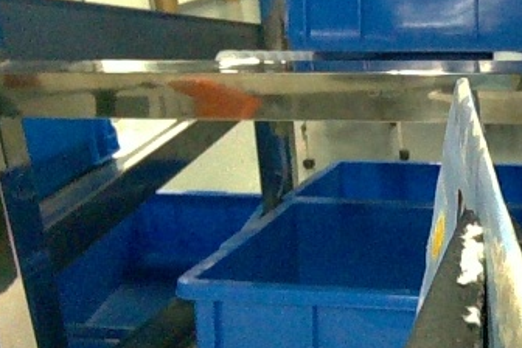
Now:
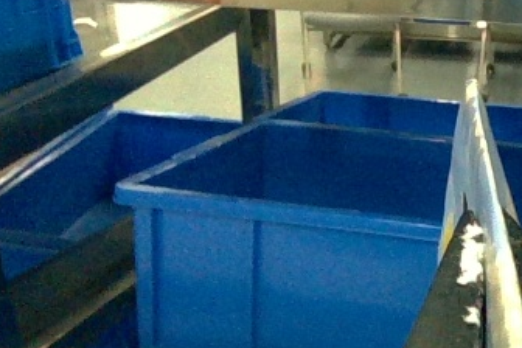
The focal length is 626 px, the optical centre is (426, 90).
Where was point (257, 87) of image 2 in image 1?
[275, 157]
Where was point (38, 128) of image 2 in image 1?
[90, 226]
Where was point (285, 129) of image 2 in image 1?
[314, 207]
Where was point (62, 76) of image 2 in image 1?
[108, 174]
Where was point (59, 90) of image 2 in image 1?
[107, 188]
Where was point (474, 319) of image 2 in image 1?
on the gripper
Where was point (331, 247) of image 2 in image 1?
[387, 327]
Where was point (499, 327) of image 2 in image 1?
on the gripper
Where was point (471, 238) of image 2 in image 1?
on the gripper
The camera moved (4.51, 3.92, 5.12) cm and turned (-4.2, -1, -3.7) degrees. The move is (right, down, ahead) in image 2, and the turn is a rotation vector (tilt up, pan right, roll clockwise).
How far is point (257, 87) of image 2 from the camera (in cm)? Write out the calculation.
In image 1: (275, 157)
Lens distortion: small
Corrected for the turn = (275, 157) rotated by (4.2, 1, 3.7) degrees = (285, 101)
Parallax in x = 285 - 257 = 28 px
Pixels from centre = 285 - 426 = -141 px
Depth = (focal length × move right - pixels from centre × move ahead) / parallax = (626 × 4.51 - (-141) × 5.12) / 28 = (2823.26 - (-721.92)) / 28 = 3545.18 / 28 = 126.6 cm
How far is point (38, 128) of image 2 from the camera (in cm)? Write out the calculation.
In image 1: (90, 226)
Lens distortion: too large to triangulate
Depth by eye ≈ 68.8 cm
